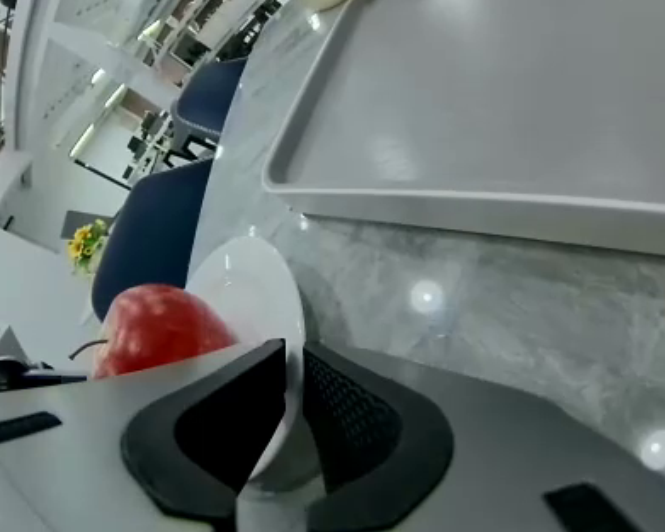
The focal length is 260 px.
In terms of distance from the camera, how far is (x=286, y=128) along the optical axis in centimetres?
17.4

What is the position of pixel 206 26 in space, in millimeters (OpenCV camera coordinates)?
(-1096, -2160, 1540)

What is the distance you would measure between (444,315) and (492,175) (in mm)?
61

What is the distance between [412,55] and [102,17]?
4759 millimetres

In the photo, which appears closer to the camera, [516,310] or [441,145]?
[516,310]

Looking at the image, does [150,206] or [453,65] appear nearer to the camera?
[453,65]

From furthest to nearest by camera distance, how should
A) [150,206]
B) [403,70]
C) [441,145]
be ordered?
[150,206]
[403,70]
[441,145]

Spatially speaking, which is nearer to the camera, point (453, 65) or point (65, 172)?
point (453, 65)

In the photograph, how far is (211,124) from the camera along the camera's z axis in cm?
48.6

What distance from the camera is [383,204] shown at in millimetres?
115

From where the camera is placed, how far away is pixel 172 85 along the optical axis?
77.54 inches

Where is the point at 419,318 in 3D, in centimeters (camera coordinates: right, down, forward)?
(3.8, 2.3, 11.3)

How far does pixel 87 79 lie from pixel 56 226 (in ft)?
9.717

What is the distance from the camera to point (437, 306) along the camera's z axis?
110 millimetres

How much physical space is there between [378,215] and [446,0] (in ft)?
0.625

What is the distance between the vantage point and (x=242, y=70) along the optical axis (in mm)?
596

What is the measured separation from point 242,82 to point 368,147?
49.5cm

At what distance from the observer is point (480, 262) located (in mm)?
103

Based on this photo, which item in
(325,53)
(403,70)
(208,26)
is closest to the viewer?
(403,70)

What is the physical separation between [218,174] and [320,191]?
0.264m

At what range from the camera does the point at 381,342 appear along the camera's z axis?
121 mm

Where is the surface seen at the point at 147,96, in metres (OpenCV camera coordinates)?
(-1.933, -1.749, 1.903)

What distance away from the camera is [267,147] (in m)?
0.255
